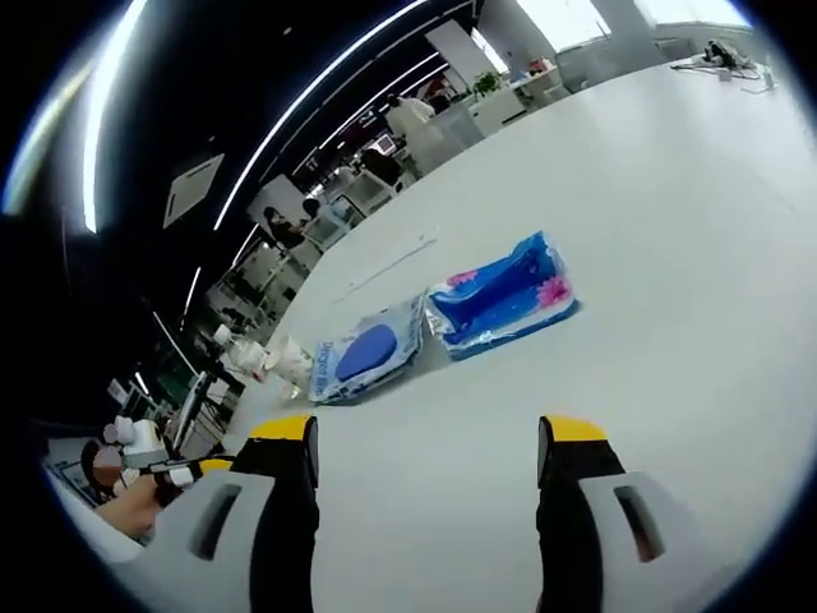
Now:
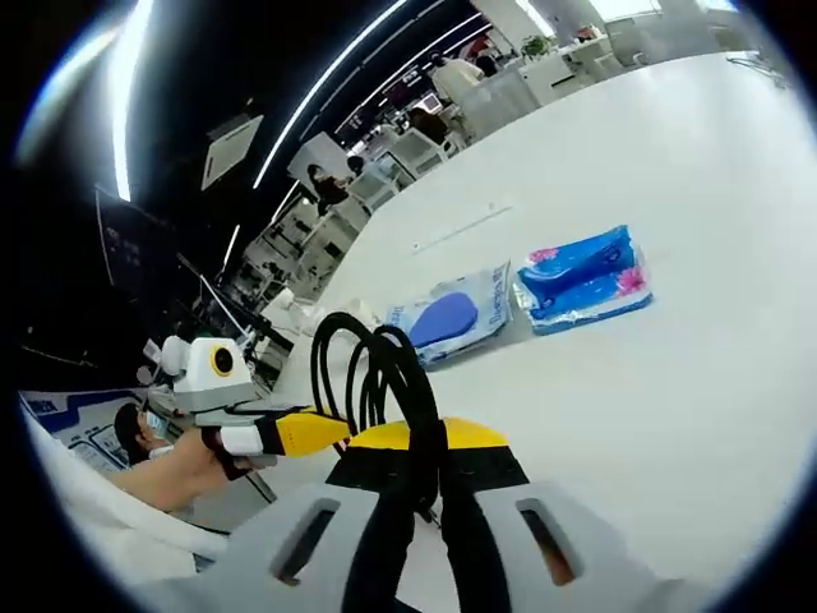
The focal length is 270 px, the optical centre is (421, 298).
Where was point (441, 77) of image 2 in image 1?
[394, 116]
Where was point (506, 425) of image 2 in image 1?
[420, 457]
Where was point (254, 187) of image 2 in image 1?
[215, 228]
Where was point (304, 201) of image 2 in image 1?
[264, 245]
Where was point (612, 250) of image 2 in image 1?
[528, 262]
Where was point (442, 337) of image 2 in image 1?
[362, 370]
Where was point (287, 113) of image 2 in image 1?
[248, 152]
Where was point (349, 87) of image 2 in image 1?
[308, 128]
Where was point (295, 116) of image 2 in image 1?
[255, 157]
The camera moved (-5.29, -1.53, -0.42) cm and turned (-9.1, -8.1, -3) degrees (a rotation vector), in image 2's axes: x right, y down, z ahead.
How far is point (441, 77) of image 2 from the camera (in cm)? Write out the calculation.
In image 1: (394, 116)
Lens distortion: too large to triangulate
Depth by eye ≈ 195.6 cm
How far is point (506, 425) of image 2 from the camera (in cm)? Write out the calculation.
In image 1: (420, 457)
Lens distortion: too large to triangulate
Depth by eye ≈ 21.2 cm
